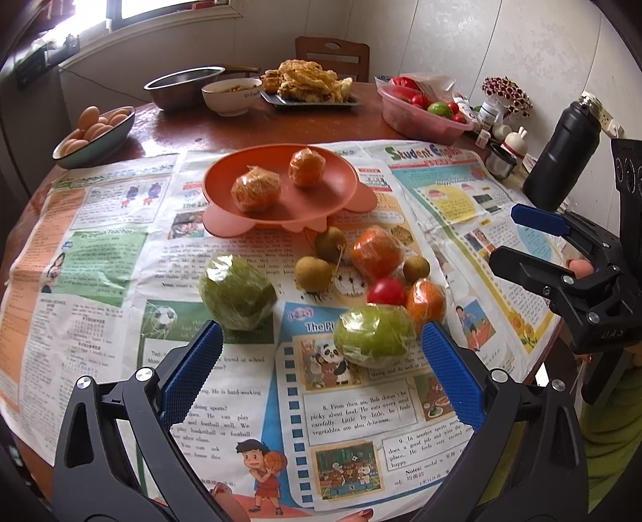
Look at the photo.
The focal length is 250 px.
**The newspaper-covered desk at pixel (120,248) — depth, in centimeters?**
About 18.3 centimeters.

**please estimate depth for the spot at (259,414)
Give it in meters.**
About 0.130 meters.

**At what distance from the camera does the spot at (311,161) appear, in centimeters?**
About 23.4 centimeters.

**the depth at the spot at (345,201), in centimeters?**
About 23.0 centimeters.

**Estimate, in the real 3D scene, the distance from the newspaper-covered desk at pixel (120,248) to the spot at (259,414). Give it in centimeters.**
About 19.8 centimeters.

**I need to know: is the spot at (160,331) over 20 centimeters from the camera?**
No.

